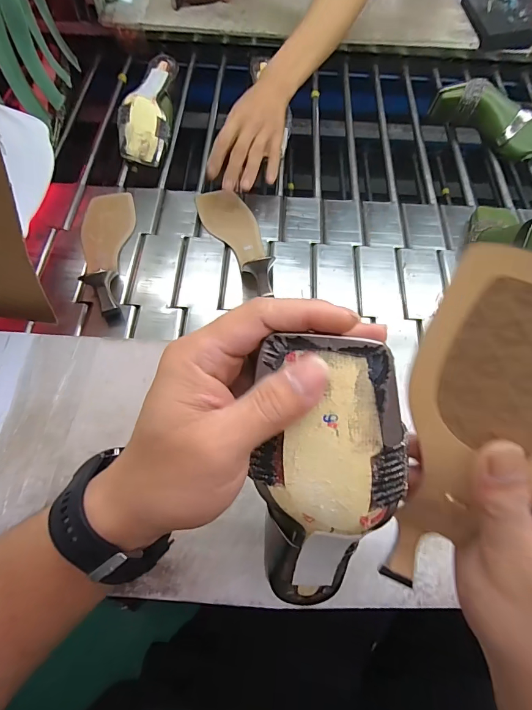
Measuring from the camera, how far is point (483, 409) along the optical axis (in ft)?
0.60

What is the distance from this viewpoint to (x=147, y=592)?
1.061 ft

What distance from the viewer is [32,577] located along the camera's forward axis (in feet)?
0.65

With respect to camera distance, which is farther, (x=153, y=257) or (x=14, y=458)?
(x=153, y=257)

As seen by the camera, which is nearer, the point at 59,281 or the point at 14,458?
the point at 14,458

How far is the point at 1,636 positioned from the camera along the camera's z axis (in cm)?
19.8

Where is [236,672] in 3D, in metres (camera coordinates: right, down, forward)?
(-0.034, 0.371, 0.440)

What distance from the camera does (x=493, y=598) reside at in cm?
18.0

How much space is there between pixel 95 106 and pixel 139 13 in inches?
8.34

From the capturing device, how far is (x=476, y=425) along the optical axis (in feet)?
0.61

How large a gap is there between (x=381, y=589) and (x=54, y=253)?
1.899 ft

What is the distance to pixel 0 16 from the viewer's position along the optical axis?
0.47m

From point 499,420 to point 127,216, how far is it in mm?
563

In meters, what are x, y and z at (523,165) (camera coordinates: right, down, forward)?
(0.450, -0.330, 0.657)

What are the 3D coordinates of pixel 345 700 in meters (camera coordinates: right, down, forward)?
(0.089, 0.387, 0.422)

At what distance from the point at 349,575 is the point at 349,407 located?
225 mm

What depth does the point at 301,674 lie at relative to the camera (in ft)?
1.45

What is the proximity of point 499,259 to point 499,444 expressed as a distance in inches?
3.28

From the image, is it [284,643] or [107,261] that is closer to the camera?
[284,643]

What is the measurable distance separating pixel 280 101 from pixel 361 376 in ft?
1.78

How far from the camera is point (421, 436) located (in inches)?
8.02

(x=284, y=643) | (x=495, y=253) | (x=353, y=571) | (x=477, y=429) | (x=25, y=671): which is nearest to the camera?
(x=495, y=253)

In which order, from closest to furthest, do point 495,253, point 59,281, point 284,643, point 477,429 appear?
point 495,253 < point 477,429 < point 284,643 < point 59,281
